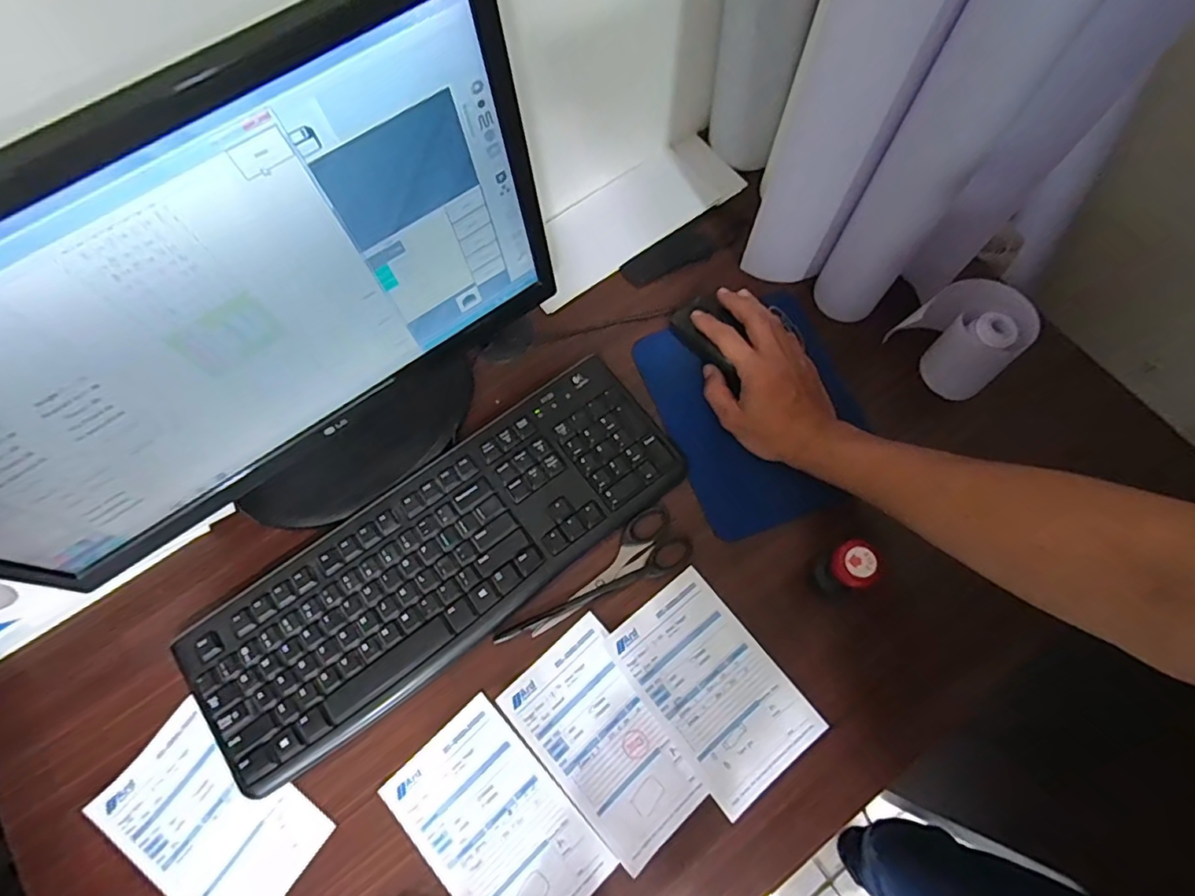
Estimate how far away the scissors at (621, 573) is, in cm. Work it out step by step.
Opposite edges: (493, 642), (670, 523)
Real size across the line of sight ≈ 18.4 cm
Size in the image = √((670 − 493)² + (642 − 523)²) = 213 px
Focal length ≈ 590 px
Distance = focal length × real size ÷ size in the image = 590 × 18.4 ÷ 213 = 51.0 cm
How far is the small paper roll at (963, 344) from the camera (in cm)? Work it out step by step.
Opposite edges: (925, 384), (1024, 295)
Real size across the line of sight ≈ 12.3 cm
Size in the image = √((1024 − 925)² + (384 − 295)²) = 133 px
Distance = focal length × real size ÷ size in the image = 590 × 12.3 ÷ 133 = 54.6 cm
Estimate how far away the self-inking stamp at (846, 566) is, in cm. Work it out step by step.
Opposite edges: (813, 568), (880, 567)
Real size across the line of sight ≈ 5.4 cm
Size in the image = √((880 − 813)² + (568 − 567)²) = 67 px
Distance = focal length × real size ÷ size in the image = 590 × 5.4 ÷ 67 = 47.6 cm
